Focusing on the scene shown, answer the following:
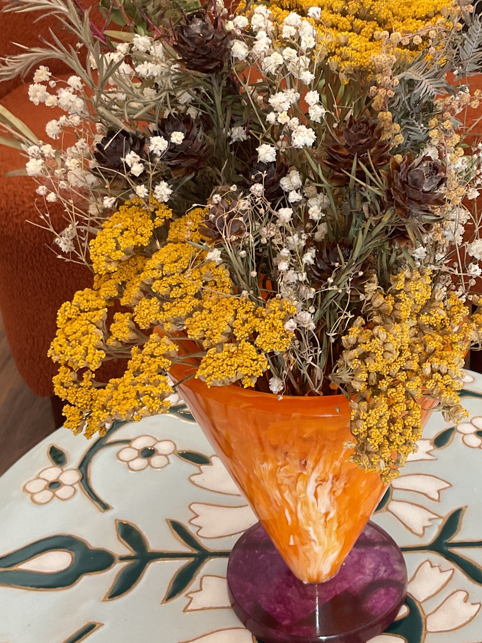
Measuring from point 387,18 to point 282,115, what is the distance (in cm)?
9

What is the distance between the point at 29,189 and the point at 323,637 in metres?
0.65

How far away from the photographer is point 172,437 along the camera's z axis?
0.83 metres

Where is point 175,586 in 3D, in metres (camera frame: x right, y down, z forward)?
(-0.04, 0.18, 0.68)

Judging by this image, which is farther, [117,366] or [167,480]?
[117,366]

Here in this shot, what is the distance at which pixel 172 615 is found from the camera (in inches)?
26.0

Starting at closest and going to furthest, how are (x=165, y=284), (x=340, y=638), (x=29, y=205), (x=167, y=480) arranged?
(x=165, y=284), (x=340, y=638), (x=167, y=480), (x=29, y=205)

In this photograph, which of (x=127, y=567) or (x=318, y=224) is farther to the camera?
(x=127, y=567)

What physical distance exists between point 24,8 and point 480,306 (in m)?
0.31

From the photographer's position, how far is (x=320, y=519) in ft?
2.00

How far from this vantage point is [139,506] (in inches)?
29.6

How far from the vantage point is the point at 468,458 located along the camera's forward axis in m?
0.77

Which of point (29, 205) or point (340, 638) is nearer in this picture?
point (340, 638)

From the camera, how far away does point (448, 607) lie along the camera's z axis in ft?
2.14

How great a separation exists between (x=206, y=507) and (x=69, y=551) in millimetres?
107

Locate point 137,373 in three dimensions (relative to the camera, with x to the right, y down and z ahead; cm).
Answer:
(-5, 3, 50)

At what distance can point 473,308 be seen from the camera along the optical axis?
3.22ft

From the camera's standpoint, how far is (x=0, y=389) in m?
1.55

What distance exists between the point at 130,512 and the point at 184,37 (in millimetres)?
406

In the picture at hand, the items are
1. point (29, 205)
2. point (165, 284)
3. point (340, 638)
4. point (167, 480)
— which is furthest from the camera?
point (29, 205)

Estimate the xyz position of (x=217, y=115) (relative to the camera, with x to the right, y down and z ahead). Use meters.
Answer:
(-0.01, -0.11, 0.50)

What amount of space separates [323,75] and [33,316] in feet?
2.60

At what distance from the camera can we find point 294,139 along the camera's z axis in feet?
1.51
